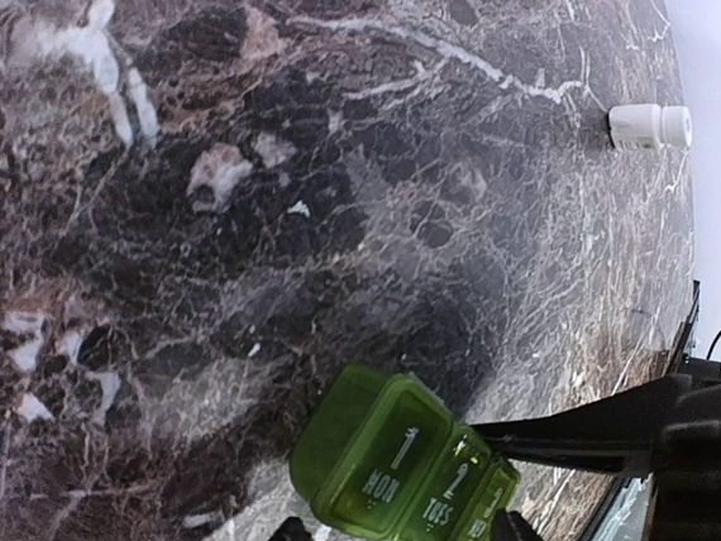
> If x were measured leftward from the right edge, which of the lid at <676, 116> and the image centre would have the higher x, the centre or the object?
The centre
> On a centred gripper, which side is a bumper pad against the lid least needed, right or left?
Left
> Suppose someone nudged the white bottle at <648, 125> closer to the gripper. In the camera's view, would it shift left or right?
Left
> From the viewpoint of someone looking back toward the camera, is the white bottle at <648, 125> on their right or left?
Left
